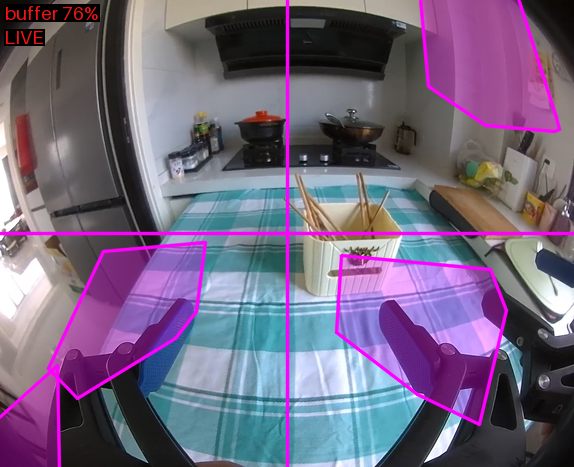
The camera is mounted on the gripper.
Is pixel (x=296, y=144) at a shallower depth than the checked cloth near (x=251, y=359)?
no
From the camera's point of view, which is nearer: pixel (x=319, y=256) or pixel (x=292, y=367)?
pixel (x=292, y=367)
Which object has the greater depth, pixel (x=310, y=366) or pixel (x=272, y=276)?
pixel (x=272, y=276)
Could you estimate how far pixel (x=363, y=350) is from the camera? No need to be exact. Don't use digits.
thirty centimetres
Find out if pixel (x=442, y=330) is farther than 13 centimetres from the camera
yes
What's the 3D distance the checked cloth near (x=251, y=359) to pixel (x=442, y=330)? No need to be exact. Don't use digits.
thirty-three centimetres
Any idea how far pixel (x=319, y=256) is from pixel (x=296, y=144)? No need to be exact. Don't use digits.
one hundred six centimetres
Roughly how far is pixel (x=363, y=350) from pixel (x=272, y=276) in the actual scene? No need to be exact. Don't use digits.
twenty-three centimetres
